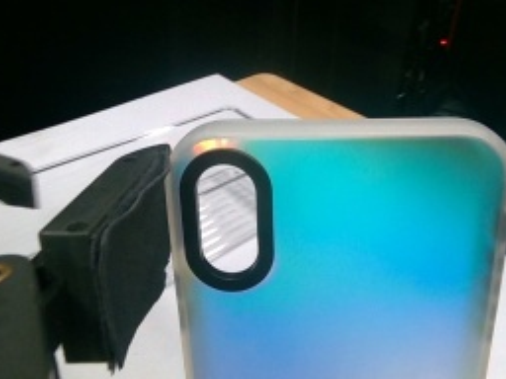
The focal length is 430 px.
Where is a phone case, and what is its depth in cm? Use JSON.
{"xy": [362, 297], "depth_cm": 8.9}
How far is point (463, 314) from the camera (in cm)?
8.9
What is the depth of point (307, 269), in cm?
8.7
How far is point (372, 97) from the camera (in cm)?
164.9
